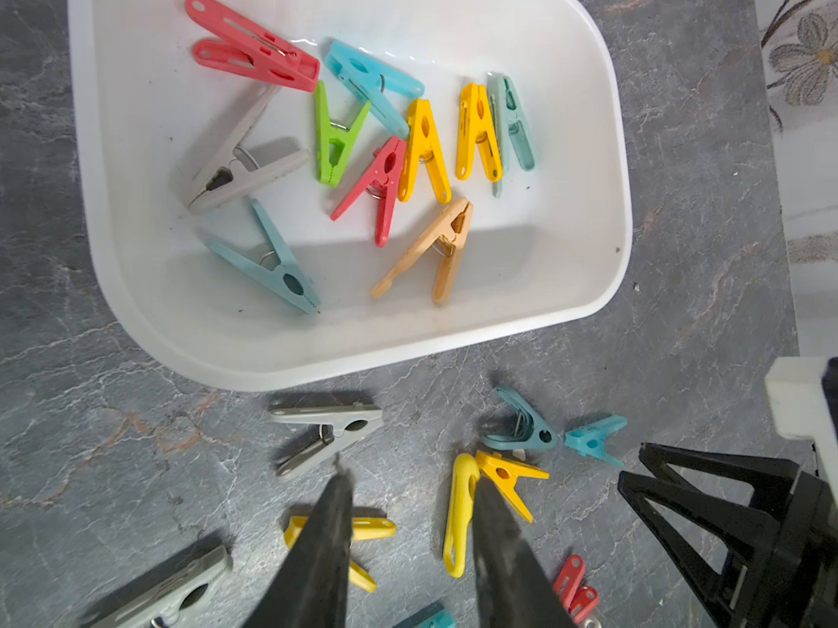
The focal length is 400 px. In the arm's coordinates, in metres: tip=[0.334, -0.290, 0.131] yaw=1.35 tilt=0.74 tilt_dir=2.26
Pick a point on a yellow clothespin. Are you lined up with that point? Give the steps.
Yellow clothespin: pixel (459, 519)
Spot straight below the gripper: (408, 492)
Error right in the image ≈ -0.001 m
Error up in the image ≈ 0.004 m
Image right, in the arm's axes = (cos(yaw), sin(yaw)) = (cos(1.35), sin(1.35)) = (0.219, 0.976)
Image up, in the arm's axes = (-sin(yaw), cos(yaw)) = (-0.976, 0.219)
Move = error right × image right + error up × image up = -0.001 × (0.219, 0.976) + 0.004 × (-0.976, 0.219) = (-0.004, 0.000) m
New position = tip + move = (0.334, -0.290) + (-0.004, 0.000) = (0.330, -0.290) m
Length of the move = √((-0.004)² + 0.000²) = 0.004 m
Lined up (within 0.02 m)? 0.004 < 0.02, so yes
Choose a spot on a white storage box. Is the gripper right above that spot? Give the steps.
White storage box: pixel (92, 173)
Spot straight below the gripper: (408, 492)
Error right in the image ≈ -0.073 m
Error up in the image ≈ 0.078 m
Image right, in the arm's axes = (cos(yaw), sin(yaw)) = (cos(1.35), sin(1.35)) = (0.219, 0.976)
Image up, in the arm's axes = (-sin(yaw), cos(yaw)) = (-0.976, 0.219)
Move = error right × image right + error up × image up = -0.073 × (0.219, 0.976) + 0.078 × (-0.976, 0.219) = (-0.092, -0.054) m
New position = tip + move = (0.334, -0.290) + (-0.092, -0.054) = (0.242, -0.344) m
Length of the move = √((-0.092)² + (-0.054)²) = 0.107 m
Lined up (within 0.02 m)? 0.107 ≥ 0.02, so no
